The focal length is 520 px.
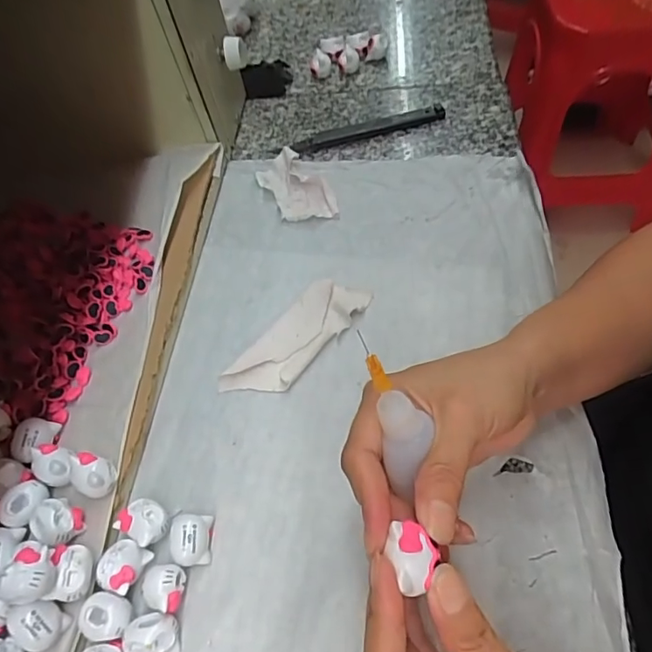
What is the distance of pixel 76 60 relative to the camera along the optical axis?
40.7 cm

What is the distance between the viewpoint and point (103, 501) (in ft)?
0.955

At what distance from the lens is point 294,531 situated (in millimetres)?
284

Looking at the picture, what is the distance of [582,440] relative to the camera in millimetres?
295

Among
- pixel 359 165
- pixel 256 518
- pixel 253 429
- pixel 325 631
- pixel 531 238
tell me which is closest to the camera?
pixel 325 631

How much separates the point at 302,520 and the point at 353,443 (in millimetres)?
89

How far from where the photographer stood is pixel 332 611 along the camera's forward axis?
0.257 metres

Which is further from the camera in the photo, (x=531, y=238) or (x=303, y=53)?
(x=303, y=53)

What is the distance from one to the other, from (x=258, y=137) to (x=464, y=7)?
1.071 ft

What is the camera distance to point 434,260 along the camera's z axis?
1.247 ft

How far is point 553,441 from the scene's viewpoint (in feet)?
0.968

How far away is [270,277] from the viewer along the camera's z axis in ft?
1.282

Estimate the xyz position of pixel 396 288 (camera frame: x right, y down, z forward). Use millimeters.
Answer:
(50, -26, 372)

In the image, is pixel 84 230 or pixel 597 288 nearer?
pixel 597 288

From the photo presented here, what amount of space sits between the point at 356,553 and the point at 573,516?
0.117 m

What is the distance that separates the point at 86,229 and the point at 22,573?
0.270m

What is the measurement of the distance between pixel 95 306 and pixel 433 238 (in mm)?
247

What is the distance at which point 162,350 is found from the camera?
1.150ft

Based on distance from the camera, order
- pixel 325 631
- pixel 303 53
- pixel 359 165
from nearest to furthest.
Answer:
pixel 325 631 < pixel 359 165 < pixel 303 53

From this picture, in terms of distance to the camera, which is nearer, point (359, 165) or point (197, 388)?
point (197, 388)

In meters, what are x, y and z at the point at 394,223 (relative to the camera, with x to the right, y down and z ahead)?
(0.054, -0.081, 0.412)

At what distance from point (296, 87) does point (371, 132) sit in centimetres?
12.8

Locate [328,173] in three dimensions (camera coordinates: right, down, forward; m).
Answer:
(0.002, -0.133, 0.456)
